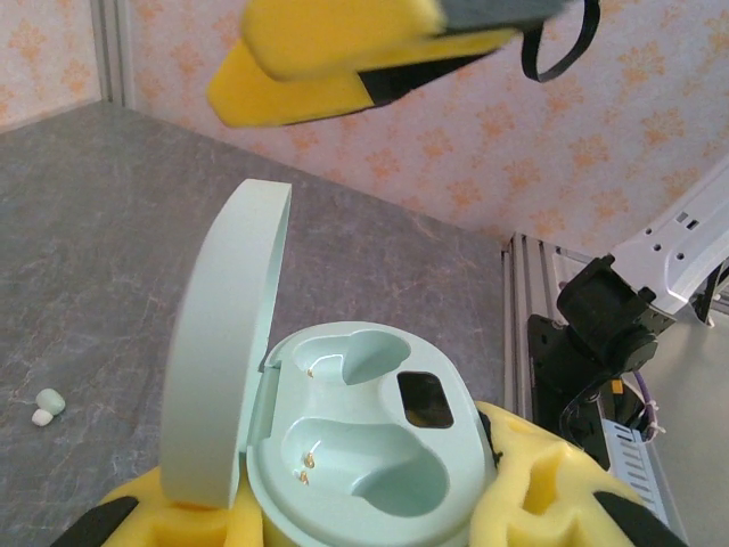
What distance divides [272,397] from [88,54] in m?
0.839

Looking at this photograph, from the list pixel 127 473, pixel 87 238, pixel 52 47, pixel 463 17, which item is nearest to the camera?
pixel 463 17

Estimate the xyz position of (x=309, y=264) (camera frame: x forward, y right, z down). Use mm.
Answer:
(542, -60, -12)

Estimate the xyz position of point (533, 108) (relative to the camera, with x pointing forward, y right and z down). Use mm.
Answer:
(633, 248, -236)

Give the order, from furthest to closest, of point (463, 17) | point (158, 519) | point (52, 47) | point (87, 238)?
1. point (52, 47)
2. point (87, 238)
3. point (463, 17)
4. point (158, 519)

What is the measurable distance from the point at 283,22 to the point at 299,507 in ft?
0.290

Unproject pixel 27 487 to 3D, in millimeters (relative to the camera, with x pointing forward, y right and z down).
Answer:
(292, -217, 140)

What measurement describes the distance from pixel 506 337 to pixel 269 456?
50.6cm

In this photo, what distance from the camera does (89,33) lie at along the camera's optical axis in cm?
69.4

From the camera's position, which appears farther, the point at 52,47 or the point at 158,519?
the point at 52,47

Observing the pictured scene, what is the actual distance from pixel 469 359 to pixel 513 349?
0.218 ft

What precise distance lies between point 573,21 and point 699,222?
0.352 meters

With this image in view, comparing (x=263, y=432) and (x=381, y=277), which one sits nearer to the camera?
(x=263, y=432)

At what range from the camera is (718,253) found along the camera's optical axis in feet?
1.133

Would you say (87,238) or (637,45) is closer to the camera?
(87,238)

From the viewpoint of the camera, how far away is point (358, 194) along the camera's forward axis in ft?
2.328

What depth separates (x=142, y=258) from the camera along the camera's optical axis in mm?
481

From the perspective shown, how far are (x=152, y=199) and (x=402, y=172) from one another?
38.1 cm

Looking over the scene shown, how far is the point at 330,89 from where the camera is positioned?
0.170m

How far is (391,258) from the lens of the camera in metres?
0.597

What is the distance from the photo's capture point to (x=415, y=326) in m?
0.505

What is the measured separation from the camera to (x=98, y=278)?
443 millimetres

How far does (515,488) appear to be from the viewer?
0.062 meters
